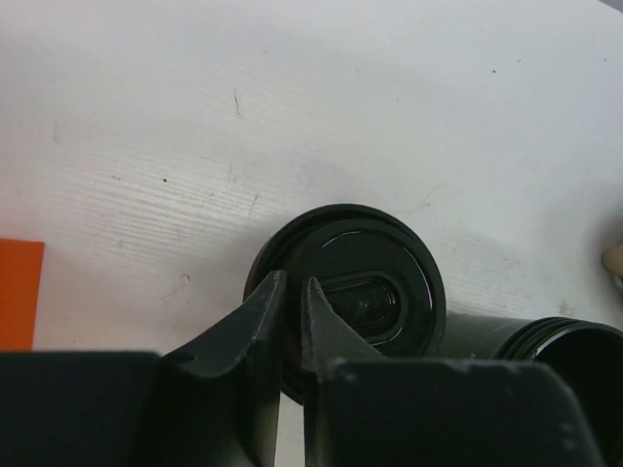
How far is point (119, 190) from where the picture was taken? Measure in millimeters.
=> About 240 millimeters from the camera.
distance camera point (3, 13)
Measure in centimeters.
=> I'd say 22.7 centimeters.
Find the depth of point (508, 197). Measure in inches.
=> It's about 12.1 inches away.
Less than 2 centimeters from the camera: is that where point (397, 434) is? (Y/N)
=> N
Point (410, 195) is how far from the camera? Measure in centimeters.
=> Approximately 28.8 centimeters.
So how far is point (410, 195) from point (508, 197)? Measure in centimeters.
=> Looks like 8.3 centimeters.
